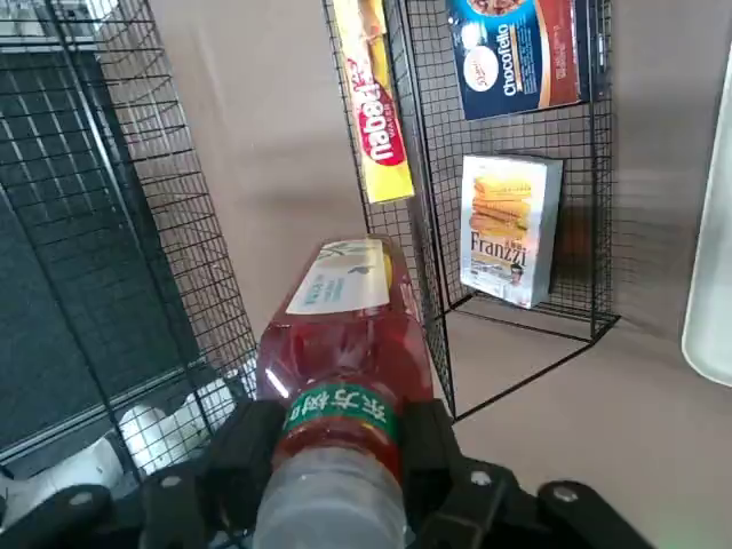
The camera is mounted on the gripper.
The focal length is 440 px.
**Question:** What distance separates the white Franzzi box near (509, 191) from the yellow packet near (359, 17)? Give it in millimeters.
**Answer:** About 231 millimeters.

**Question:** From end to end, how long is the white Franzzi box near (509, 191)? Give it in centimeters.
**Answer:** I make the white Franzzi box near (509, 191) about 15.9 centimeters.

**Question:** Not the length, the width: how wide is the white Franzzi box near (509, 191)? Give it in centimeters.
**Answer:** Just about 10.1 centimeters.

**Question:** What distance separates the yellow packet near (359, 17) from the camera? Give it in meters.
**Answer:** The yellow packet near (359, 17) sits about 0.305 meters away.

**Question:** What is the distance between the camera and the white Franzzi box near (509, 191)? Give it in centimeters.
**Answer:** It's about 45.4 centimeters away.

